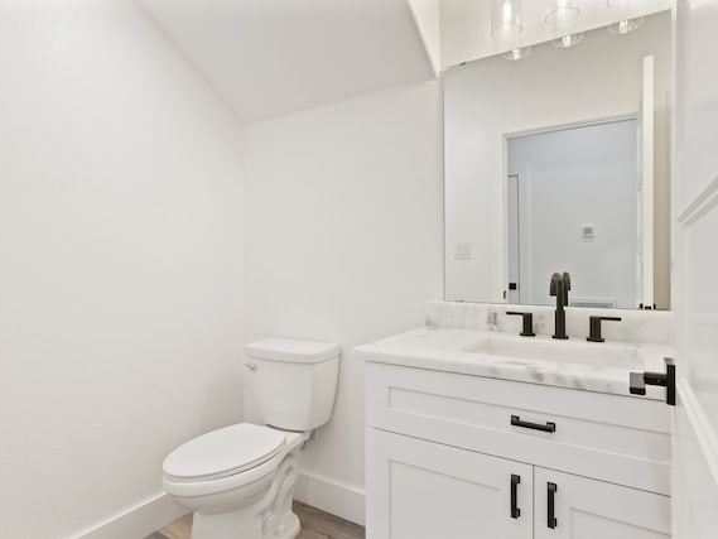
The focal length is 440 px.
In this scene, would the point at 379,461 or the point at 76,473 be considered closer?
the point at 379,461

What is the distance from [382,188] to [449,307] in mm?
584

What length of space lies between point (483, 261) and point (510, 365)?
0.67m

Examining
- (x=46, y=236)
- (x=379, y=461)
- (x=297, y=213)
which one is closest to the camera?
(x=379, y=461)

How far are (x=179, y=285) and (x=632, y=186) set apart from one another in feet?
6.16

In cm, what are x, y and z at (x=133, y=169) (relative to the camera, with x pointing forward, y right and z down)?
(187, -97, -43)

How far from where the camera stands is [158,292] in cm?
197

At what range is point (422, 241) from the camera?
1.81m

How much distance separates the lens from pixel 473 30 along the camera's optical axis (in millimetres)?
1727

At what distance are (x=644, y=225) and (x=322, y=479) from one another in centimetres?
170

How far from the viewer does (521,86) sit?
1.63 meters

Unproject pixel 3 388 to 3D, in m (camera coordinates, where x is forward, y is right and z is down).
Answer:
(1.47, -1.20, 0.40)

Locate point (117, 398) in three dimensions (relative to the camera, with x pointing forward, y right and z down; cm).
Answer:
(180, -100, 53)

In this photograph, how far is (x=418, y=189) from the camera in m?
1.82

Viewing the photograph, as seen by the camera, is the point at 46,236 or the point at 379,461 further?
the point at 46,236

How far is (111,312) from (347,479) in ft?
4.12

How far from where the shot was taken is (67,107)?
165 cm

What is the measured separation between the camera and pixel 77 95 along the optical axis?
1.68 metres

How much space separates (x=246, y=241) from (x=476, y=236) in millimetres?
1252

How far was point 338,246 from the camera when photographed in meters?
2.03

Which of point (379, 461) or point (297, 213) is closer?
point (379, 461)

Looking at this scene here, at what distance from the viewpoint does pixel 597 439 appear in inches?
39.2

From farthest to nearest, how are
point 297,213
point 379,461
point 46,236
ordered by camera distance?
point 297,213
point 46,236
point 379,461
